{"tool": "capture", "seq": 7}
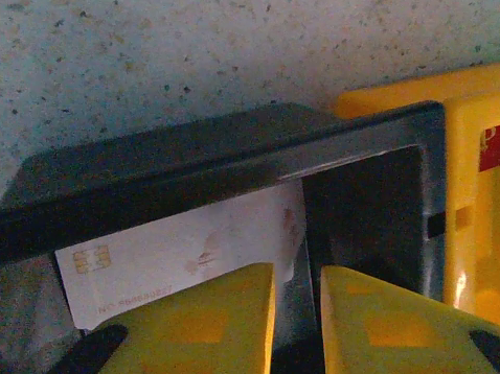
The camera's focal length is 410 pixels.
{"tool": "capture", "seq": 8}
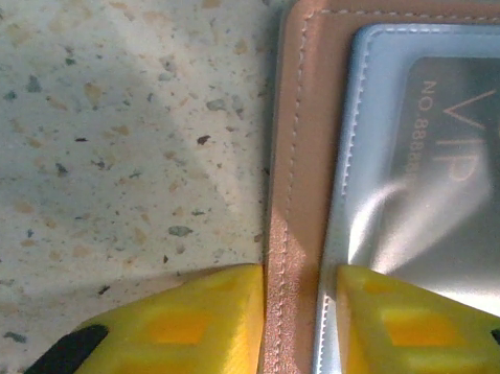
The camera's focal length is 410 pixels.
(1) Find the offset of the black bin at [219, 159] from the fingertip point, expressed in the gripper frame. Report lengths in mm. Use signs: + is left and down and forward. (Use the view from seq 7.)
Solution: (+17, -29, +7)
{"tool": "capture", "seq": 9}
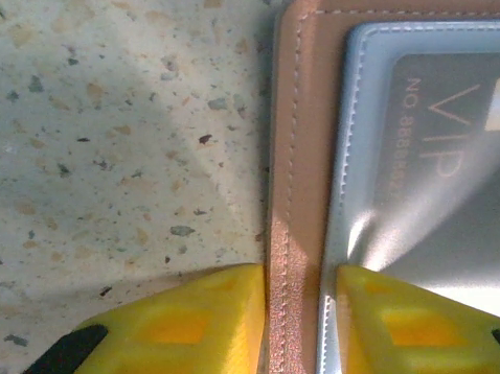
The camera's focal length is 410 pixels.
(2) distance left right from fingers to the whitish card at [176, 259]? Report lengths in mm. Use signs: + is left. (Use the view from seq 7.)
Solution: +47
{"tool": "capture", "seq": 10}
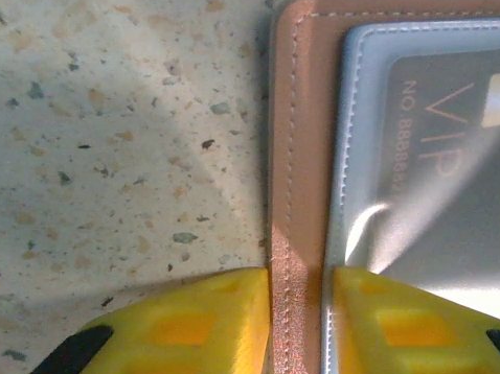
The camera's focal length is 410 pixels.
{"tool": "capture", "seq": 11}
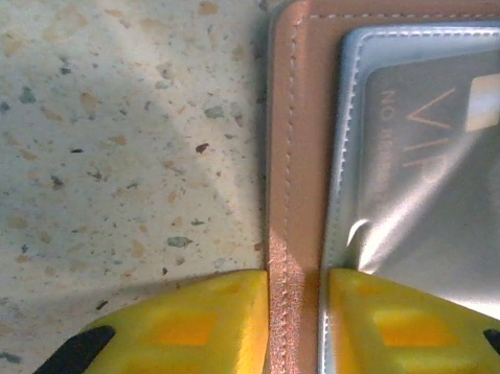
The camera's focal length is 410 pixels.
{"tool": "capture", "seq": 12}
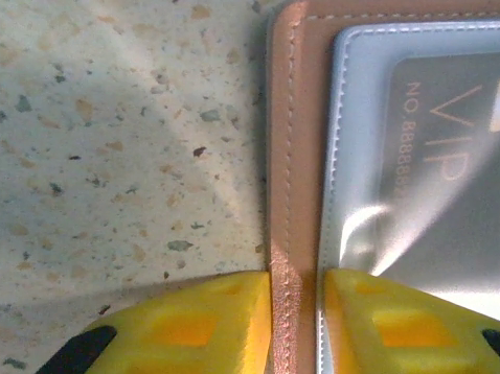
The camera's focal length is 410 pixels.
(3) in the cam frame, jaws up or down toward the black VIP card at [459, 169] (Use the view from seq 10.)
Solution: up
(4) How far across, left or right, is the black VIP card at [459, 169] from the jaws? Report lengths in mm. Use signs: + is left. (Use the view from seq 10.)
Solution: -34
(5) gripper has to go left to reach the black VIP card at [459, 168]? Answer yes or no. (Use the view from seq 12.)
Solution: no
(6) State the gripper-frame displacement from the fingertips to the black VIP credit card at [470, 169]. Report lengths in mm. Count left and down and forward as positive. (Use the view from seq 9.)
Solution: (-36, -28, +6)
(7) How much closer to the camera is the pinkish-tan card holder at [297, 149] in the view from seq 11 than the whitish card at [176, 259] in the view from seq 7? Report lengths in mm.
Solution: 82
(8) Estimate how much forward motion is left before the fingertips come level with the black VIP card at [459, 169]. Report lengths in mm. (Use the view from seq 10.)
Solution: 6
